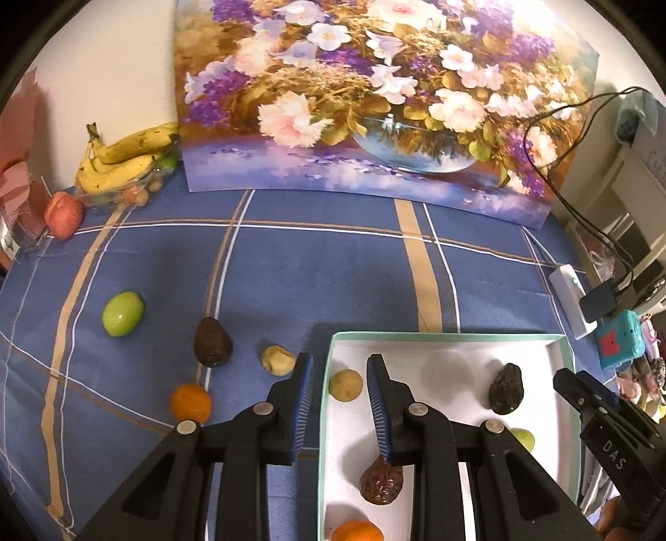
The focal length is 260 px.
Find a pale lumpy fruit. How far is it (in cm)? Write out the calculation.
Location: (278, 360)
Edge pixels: (268, 373), (286, 349)
Size in the image = sqrt((286 - 268)^2 + (373 - 349)^2) = 30 px
Physical size ≈ 2.4 cm
Depth = focal length * physical size / size in the image = 260 * 2.4 / 30 = 20.8 cm
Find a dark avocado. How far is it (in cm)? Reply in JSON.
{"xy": [212, 342], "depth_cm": 18.4}
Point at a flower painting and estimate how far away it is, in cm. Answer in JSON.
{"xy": [375, 96], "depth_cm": 22.4}
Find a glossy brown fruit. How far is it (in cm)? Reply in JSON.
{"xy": [382, 480], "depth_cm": 14.2}
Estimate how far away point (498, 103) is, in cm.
20.8
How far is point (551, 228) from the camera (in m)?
0.376
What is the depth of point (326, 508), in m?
0.148
